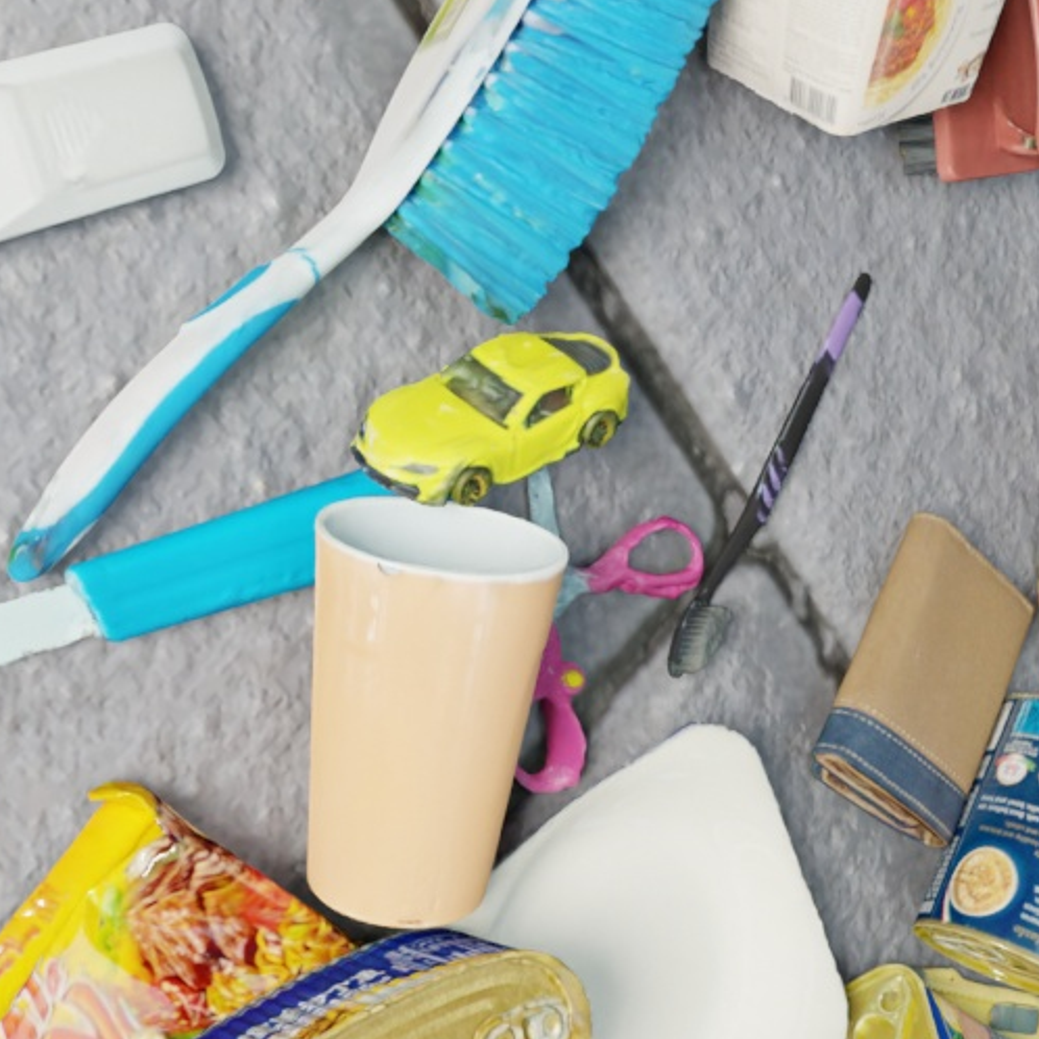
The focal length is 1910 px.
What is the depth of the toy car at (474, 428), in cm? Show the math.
Edge pixels: (369, 472), (618, 358)
Real span ~ 9.1 cm
Span in the image = sqrt((618 - 369)**2 + (472 - 358)**2) = 274 px
Depth = focal length * real span / span in the image = 1910 * 9.1 / 274 = 63.4 cm
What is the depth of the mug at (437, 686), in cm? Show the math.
Edge pixels: (445, 504), (426, 928)
Real span ~ 13.4 cm
Span in the image = sqrt((445 - 426)**2 + (928 - 504)**2) = 424 px
Depth = focal length * real span / span in the image = 1910 * 13.4 / 424 = 60.4 cm
